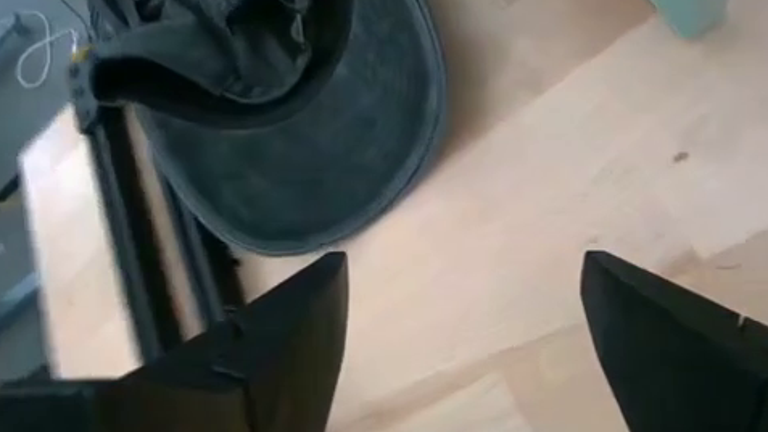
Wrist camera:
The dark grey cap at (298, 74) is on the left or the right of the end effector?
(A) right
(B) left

(B)

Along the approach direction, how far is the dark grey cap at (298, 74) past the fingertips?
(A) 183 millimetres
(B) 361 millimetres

(A)

